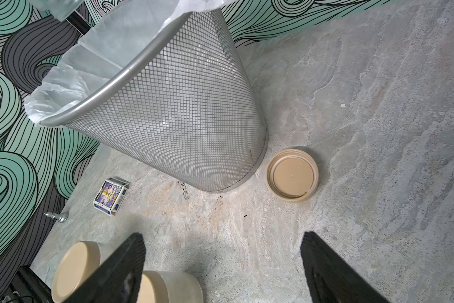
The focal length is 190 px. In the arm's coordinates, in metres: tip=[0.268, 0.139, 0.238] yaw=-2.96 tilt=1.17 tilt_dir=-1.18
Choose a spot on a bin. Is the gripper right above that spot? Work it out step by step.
Bin: at (176, 112)
Spot straight below the gripper: (296, 274)
Gap right in the picture ≈ -0.059 m
Gap up in the picture ≈ 0.121 m
Picture right, in the arm's axes = (cos(yaw), sin(yaw)) = (cos(-2.96), sin(-2.96)) = (-0.984, -0.181)
Picture up, in the arm's axes = (-sin(yaw), cos(yaw)) = (0.181, -0.984)
Move = gap right × picture right + gap up × picture up = -0.059 × (-0.984, -0.181) + 0.121 × (0.181, -0.984) = (0.080, -0.108) m
New position = tip + move = (0.268, 0.139) + (0.080, -0.108) = (0.348, 0.031) m
Distance to move = √(0.080² + (-0.108)²) = 0.134 m
Lined up (within 0.02 m)? 0.134 ≥ 0.02, so no
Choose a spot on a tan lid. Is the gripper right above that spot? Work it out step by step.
Tan lid: at (79, 264)
Spot straight below the gripper: (296, 274)
Gap right in the picture ≈ -0.321 m
Gap up in the picture ≈ 0.013 m
Picture right, in the arm's axes = (cos(yaw), sin(yaw)) = (cos(-2.96), sin(-2.96)) = (-0.984, -0.181)
Picture up, in the arm's axes = (-sin(yaw), cos(yaw)) = (0.181, -0.984)
Move = gap right × picture right + gap up × picture up = -0.321 × (-0.984, -0.181) + 0.013 × (0.181, -0.984) = (0.318, 0.045) m
New position = tip + move = (0.268, 0.139) + (0.318, 0.045) = (0.586, 0.184) m
Distance to move = √(0.318² + 0.045²) = 0.321 m
Lined up (within 0.02 m)? 0.321 ≥ 0.02, so no
